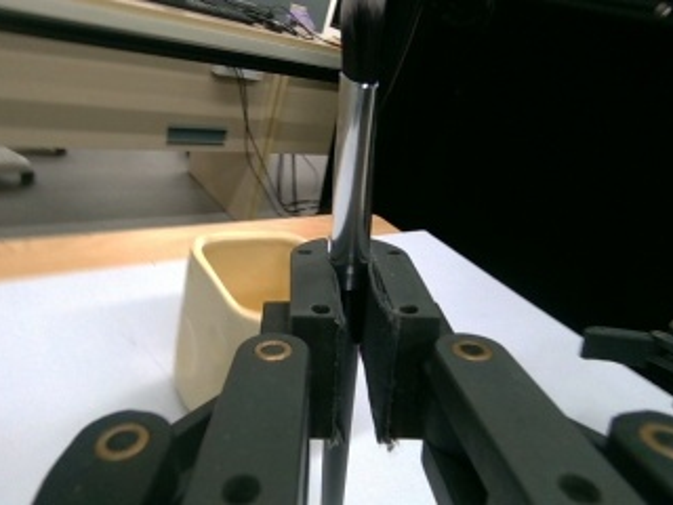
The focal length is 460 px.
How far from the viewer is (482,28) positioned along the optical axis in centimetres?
127.9

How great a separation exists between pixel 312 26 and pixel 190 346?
1703mm

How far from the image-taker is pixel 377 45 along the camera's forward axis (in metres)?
0.08

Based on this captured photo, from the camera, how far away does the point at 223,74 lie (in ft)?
4.64

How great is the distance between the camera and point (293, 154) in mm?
1770

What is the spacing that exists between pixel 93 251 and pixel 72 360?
0.550 feet

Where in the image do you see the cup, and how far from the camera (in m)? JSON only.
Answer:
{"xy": [221, 316], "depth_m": 0.227}

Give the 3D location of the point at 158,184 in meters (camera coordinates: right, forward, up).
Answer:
(-0.780, 1.946, 0.300)

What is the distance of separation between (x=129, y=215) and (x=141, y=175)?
392 mm

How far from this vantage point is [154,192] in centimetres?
187.3

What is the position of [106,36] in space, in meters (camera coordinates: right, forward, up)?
(-0.478, 0.909, 0.449)

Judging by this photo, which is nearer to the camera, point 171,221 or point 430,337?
point 430,337

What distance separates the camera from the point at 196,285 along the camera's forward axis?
24.8 cm

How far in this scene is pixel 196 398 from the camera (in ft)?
0.87

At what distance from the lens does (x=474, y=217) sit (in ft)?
4.47

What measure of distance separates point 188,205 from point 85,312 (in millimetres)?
1601

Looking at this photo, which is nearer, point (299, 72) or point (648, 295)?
point (648, 295)

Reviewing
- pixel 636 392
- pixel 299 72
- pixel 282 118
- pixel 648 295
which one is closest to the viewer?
pixel 636 392
